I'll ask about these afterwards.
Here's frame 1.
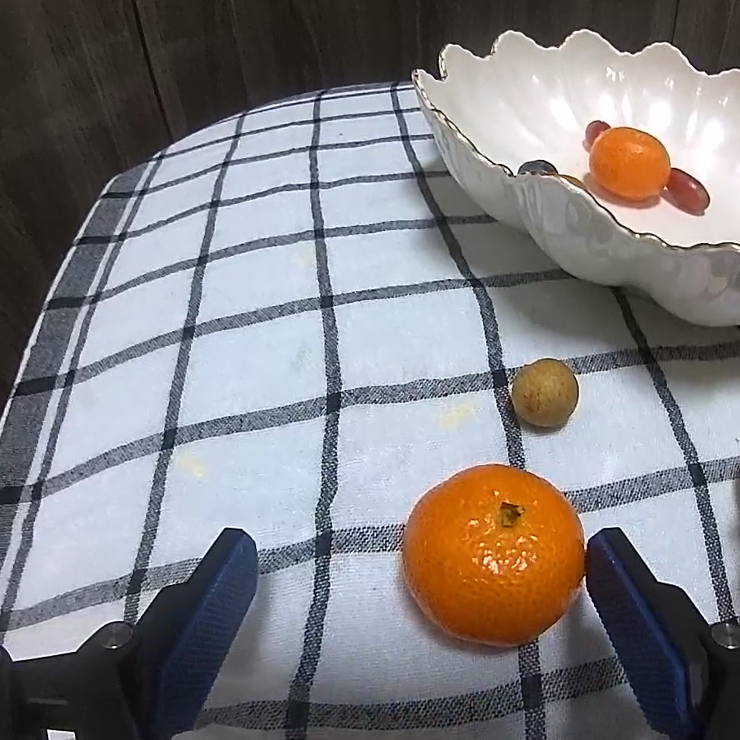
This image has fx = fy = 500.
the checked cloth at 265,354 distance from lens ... 189 millimetres.
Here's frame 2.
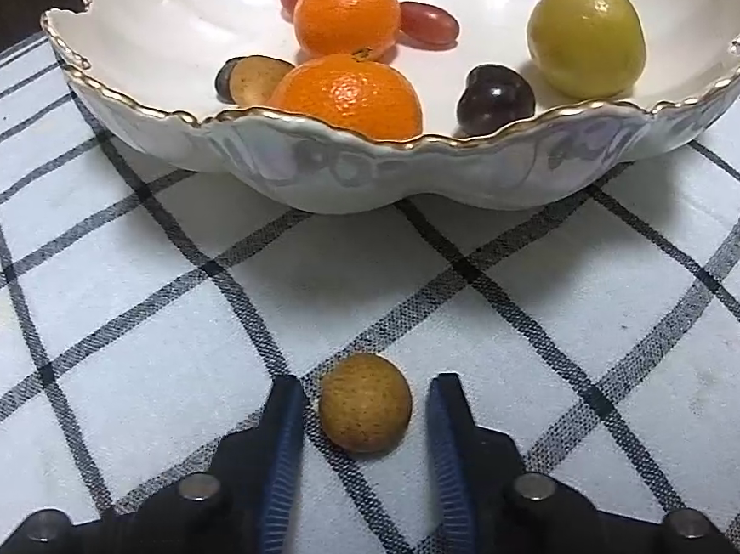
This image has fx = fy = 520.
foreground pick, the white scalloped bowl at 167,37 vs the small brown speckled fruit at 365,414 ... The small brown speckled fruit.
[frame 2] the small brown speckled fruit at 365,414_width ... 22 millimetres.
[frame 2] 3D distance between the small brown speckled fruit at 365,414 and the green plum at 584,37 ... 145 millimetres.
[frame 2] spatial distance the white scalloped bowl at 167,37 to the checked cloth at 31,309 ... 136 millimetres.
